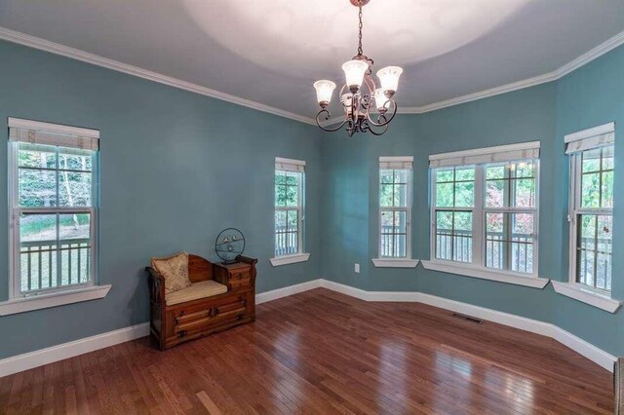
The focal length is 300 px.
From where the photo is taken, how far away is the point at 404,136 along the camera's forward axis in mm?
4230

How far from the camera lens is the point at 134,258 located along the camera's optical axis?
305 centimetres

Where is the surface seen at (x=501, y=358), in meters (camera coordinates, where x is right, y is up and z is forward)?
(1.72, -1.37, 2.70)

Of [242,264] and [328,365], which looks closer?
[328,365]

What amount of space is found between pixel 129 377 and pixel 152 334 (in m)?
0.65

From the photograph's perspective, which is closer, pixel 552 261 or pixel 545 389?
pixel 545 389

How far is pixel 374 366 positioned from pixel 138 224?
268cm

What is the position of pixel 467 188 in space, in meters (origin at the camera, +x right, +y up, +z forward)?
(2.00, 0.24, 3.83)

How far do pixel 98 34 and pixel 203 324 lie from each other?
277 cm

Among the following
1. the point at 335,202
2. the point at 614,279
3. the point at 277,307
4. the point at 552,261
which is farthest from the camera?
the point at 335,202

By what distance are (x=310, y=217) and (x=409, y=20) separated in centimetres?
314

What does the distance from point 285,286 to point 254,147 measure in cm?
209

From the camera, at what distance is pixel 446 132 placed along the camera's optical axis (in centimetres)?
397

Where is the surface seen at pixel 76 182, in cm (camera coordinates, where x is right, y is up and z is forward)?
(-219, 23, 277)

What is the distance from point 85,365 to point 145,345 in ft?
1.58

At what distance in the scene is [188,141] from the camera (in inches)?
136

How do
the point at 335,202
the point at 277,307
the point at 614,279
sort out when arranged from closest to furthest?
the point at 614,279
the point at 277,307
the point at 335,202

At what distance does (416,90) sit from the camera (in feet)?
11.6

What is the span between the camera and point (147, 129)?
3.14 metres

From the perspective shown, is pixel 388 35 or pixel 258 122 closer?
pixel 388 35

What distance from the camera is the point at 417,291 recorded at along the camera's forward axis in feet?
13.9

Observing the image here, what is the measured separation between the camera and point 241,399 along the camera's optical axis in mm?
2141

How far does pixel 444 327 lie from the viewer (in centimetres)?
338
